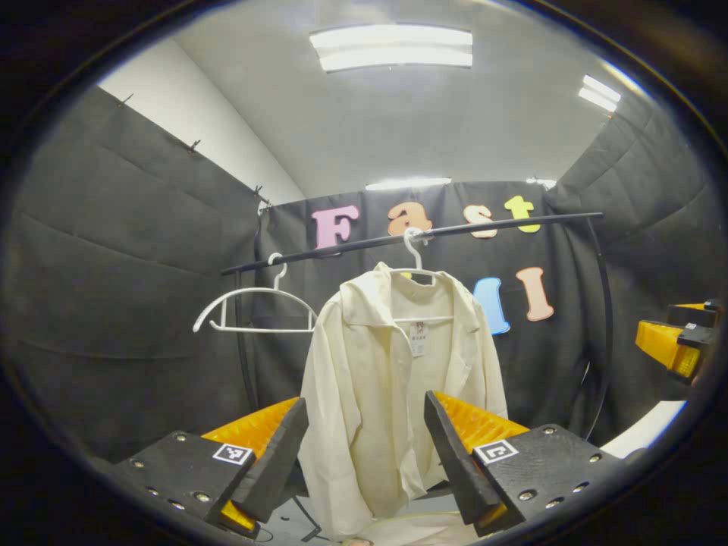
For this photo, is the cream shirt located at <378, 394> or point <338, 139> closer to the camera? The cream shirt located at <378, 394>.
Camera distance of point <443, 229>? 47 cm.
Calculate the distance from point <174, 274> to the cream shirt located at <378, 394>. 95 cm.
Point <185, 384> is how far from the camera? 69 cm.
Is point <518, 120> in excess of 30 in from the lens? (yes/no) Yes.
